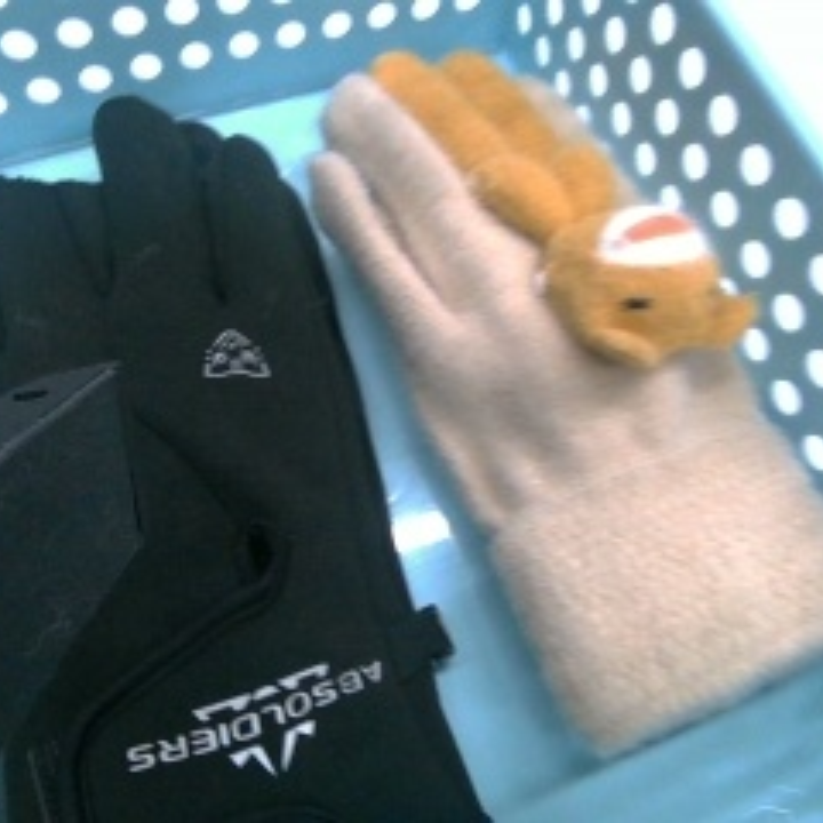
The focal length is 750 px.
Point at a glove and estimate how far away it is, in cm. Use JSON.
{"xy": [677, 560], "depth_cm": 15.9}
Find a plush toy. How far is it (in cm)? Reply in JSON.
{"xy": [639, 300], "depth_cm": 15.8}
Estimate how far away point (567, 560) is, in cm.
16.1
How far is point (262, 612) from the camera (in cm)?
15.2
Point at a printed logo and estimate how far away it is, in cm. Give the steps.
Location: (255, 725)
Endpoints: (245, 694), (276, 778)
Size in pixels = √((276 - 245)² + (778 - 694)²) = 90 px
Physical size ≈ 1.6 cm
Distance from the camera = focal length · physical size / size in pixels = 750 · 1.6 / 90 = 13.3 cm
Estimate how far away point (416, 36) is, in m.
0.24
